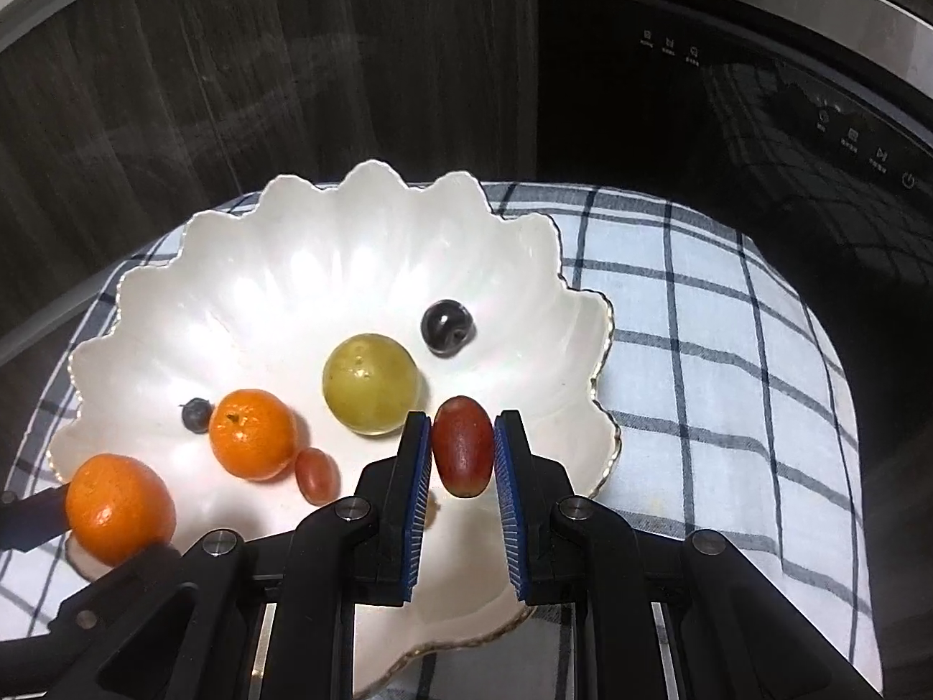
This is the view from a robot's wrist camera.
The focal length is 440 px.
[request] Is the mandarin nearer the camera than the white scalloped plate, or is it the reverse?
[reply] Should be the mandarin.
[request] To grasp the dark grape seen at (448, 325), what opening width is needed?
[reply] It measures about 1.1 in.
[request] Tell me which of the blue-and-white checked cloth and the small red fruit seen at (315, 476) sits nearer to the lens.
[reply] The small red fruit is closer to the camera.
[request] Figure out whether the red oval grape seen at (462, 448) or the green round fruit seen at (370, 380) is nearer the camera.
[reply] The red oval grape, it seems.
[request] What depth does the camera see the dark grape seen at (448, 325) at?
[reply] Around 9.2 in.
